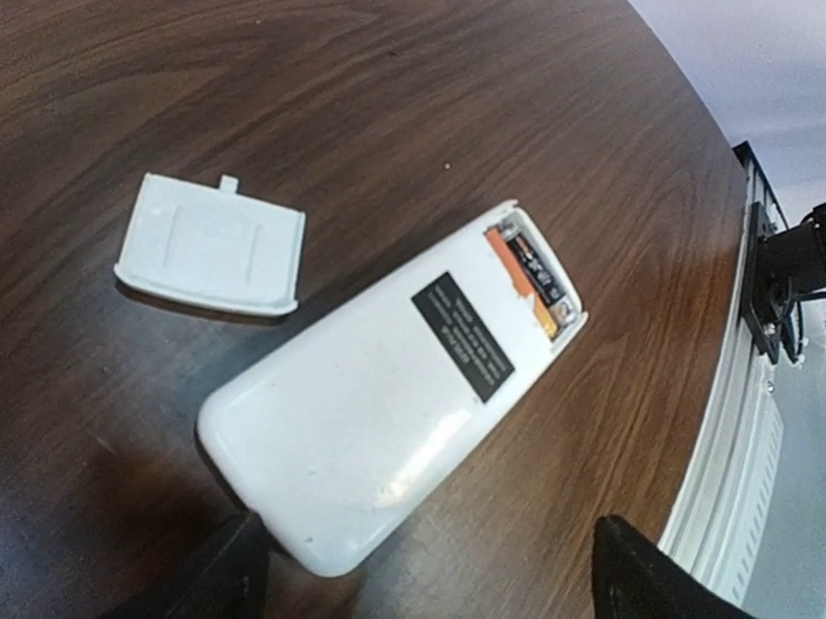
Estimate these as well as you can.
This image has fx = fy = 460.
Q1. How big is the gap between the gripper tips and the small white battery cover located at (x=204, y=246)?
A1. 0.093 metres, roughly.

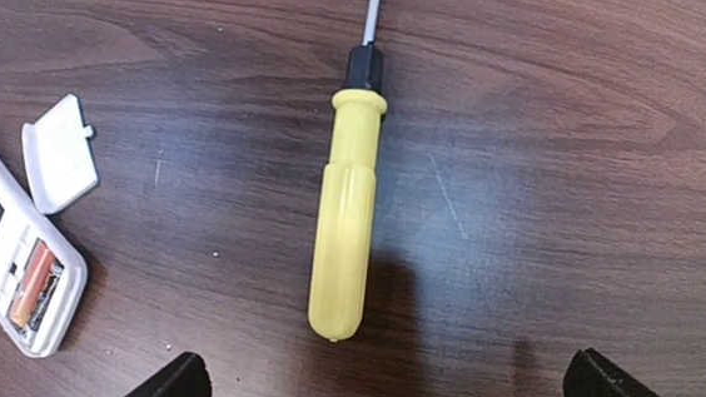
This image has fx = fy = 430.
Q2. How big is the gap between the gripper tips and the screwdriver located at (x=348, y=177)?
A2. 0.064 metres, roughly.

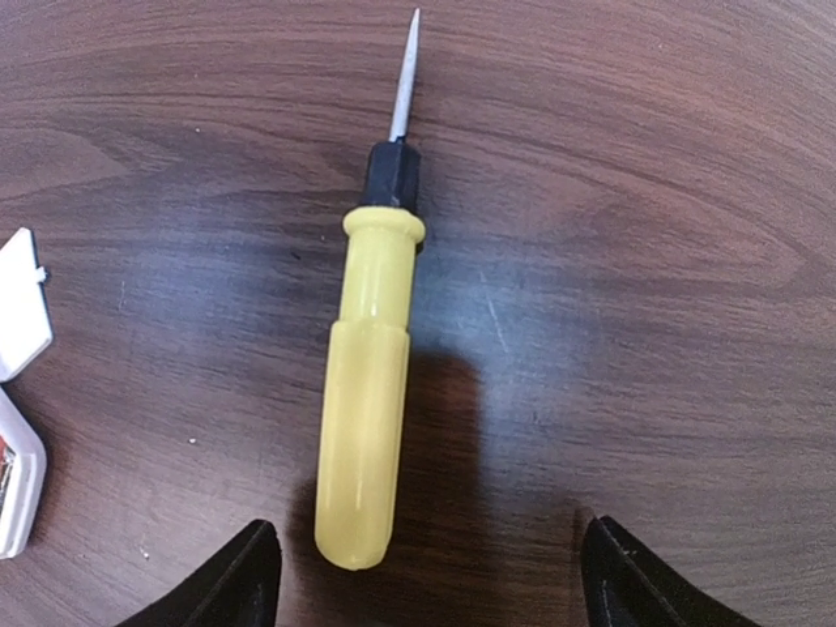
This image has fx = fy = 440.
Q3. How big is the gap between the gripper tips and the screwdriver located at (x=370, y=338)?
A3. 0.050 metres, roughly.

